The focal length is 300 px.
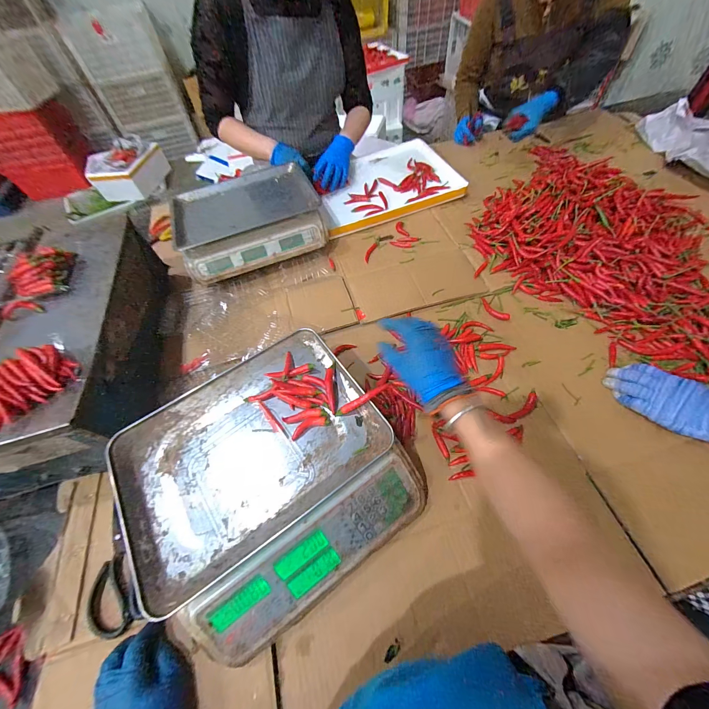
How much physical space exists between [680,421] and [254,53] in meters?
1.152

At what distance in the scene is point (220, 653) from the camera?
0.357m

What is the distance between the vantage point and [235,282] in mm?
710

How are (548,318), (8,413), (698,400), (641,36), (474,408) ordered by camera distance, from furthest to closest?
(641,36) > (548,318) > (698,400) > (8,413) > (474,408)

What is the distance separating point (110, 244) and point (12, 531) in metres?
0.498

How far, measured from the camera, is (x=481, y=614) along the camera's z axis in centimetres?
38.9

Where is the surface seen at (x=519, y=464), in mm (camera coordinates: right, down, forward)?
(173, 116, 320)

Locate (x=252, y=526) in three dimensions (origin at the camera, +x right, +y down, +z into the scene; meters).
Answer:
(-0.120, 0.203, 0.360)

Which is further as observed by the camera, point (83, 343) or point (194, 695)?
point (83, 343)

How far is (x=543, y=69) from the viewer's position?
884mm

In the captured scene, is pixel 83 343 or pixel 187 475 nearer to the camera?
pixel 187 475

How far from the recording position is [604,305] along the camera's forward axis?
60.0cm

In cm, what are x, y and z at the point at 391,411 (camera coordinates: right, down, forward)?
(6.5, 10.0, 53.2)

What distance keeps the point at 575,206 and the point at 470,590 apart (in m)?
0.761

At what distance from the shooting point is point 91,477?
1.629 ft

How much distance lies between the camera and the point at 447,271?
0.691 m

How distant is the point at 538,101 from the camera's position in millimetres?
762

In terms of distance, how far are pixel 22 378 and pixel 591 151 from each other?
143.0 cm

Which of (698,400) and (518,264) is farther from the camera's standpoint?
(518,264)

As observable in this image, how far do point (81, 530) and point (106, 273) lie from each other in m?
0.427

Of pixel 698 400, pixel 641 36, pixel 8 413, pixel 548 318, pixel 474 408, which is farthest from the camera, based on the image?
pixel 641 36

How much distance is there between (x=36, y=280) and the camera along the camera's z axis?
1.670 feet

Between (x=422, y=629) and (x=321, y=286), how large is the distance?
608mm
